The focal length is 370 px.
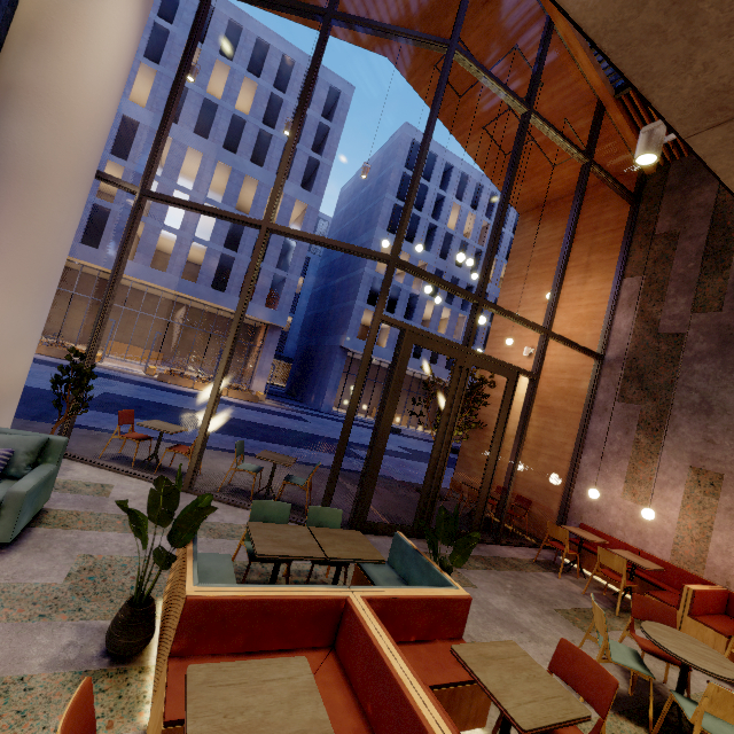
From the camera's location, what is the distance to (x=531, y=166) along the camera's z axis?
1084 cm

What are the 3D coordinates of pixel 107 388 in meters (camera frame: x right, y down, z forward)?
(-10.88, 0.89, 15.38)

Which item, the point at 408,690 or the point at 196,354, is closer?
the point at 408,690

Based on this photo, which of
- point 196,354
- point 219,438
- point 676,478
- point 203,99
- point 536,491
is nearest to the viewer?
point 676,478

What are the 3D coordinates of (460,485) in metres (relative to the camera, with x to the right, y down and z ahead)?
(2.22, 2.83, 8.73)

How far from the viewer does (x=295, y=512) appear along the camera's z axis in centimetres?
636

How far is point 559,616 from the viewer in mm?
5188

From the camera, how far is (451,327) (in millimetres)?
36469

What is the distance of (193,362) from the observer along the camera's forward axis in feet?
111

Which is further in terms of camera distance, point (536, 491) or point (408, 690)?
point (536, 491)

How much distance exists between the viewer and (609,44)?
2090mm

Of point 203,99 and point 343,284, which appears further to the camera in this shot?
point 343,284

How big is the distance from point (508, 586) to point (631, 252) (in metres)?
8.10

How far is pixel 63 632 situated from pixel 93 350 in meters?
4.68

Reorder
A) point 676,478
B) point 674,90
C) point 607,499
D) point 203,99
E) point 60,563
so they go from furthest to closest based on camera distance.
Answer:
point 203,99
point 607,499
point 676,478
point 60,563
point 674,90

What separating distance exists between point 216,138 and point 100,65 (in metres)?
26.1

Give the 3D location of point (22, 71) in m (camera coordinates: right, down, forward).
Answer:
(-4.09, -3.50, 4.36)

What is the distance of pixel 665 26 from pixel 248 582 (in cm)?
544

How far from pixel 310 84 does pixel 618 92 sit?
265 inches

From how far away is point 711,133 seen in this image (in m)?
2.45

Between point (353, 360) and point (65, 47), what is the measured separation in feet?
120

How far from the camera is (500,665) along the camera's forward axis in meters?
2.52

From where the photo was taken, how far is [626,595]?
22.1 feet
